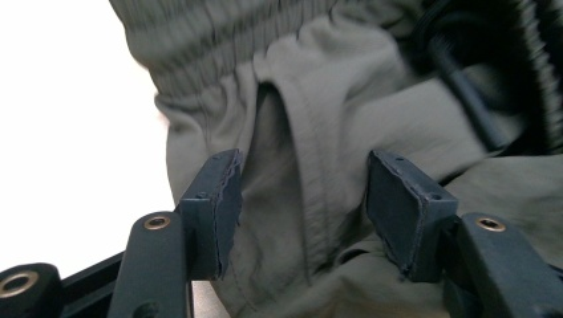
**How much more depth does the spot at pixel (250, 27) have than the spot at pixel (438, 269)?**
The gap is 6 centimetres.

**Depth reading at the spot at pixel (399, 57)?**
The depth is 13 centimetres.

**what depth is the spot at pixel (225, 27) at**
Depth: 13 centimetres.

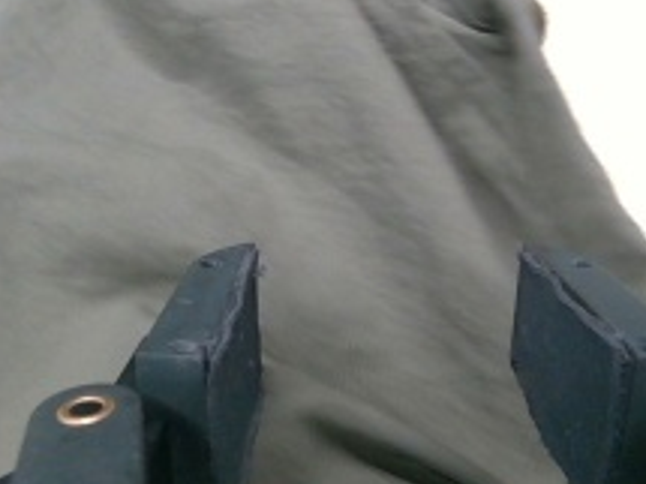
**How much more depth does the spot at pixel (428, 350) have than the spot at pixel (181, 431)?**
The gap is 7 centimetres.

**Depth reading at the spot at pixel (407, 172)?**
The depth is 17 centimetres.

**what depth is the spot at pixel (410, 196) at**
Depth: 16 centimetres.

